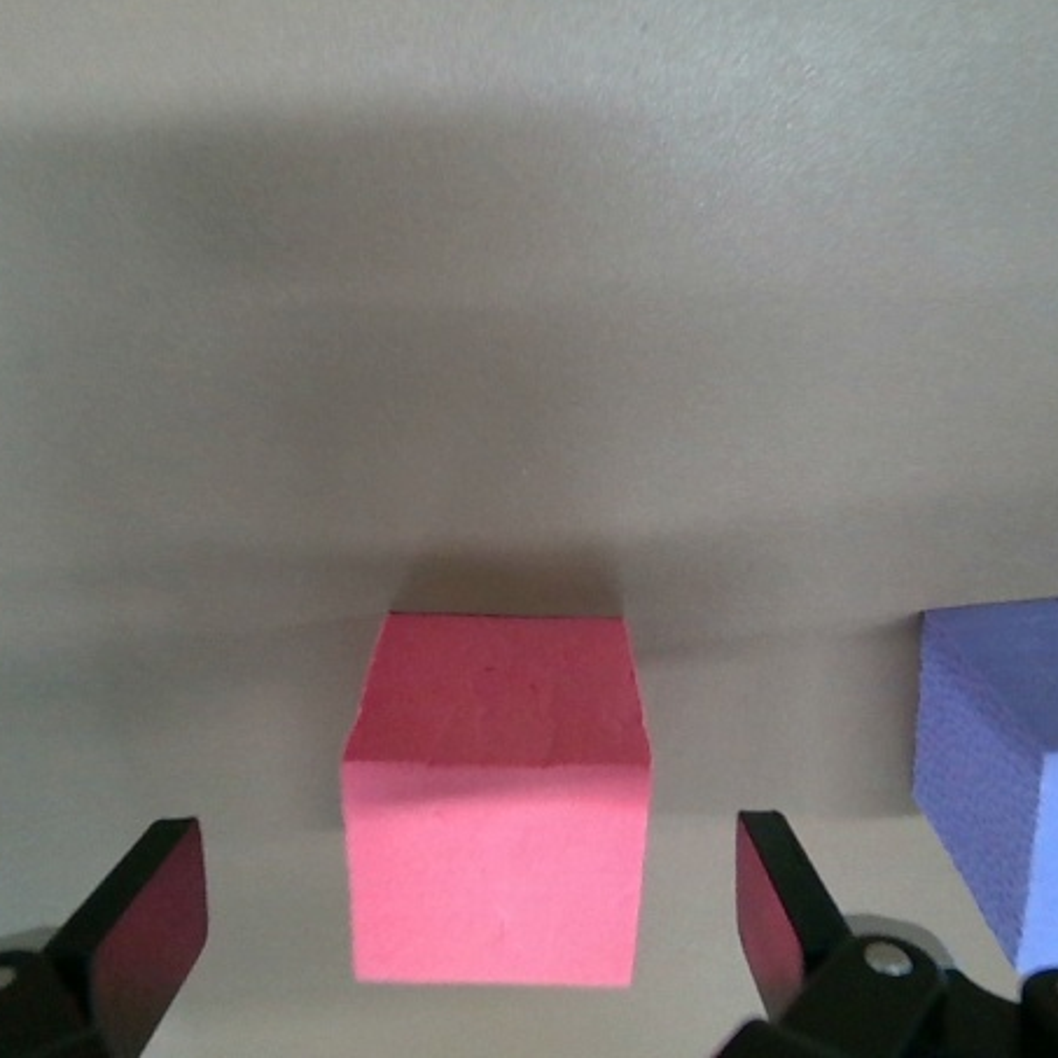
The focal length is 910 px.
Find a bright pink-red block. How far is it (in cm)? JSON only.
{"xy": [496, 755], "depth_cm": 18.0}
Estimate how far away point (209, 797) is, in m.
0.248
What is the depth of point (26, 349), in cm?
20.2
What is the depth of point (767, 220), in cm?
19.4
